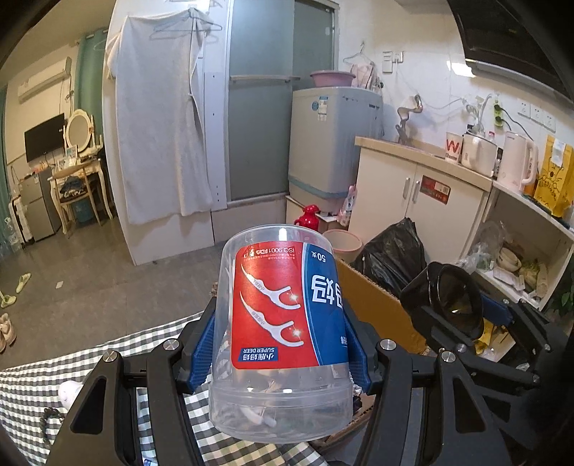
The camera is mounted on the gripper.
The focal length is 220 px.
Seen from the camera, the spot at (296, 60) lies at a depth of 115.2 centimetres.
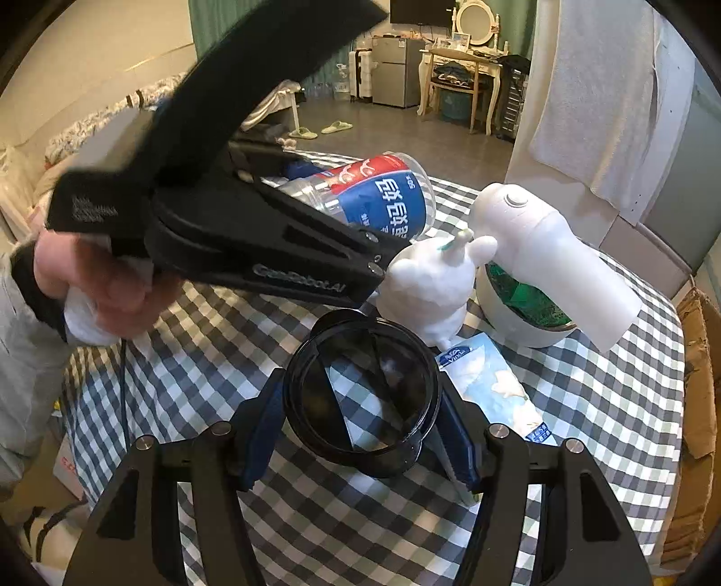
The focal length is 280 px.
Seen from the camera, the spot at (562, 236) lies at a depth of 9.6 centimetres.
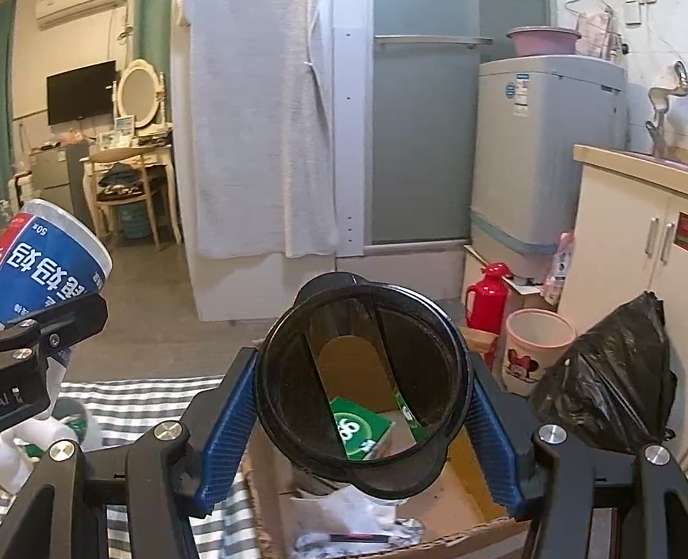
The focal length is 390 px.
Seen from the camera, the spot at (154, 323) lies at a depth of 158.6 centimetres.
